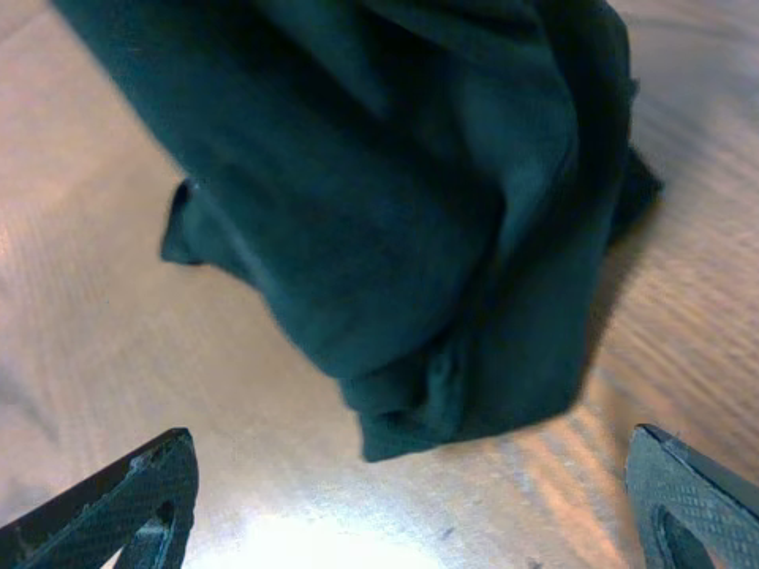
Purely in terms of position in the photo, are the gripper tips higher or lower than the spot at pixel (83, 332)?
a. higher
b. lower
b
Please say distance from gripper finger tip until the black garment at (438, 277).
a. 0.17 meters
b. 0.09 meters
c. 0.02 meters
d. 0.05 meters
b
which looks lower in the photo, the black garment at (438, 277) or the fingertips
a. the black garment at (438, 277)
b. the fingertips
b
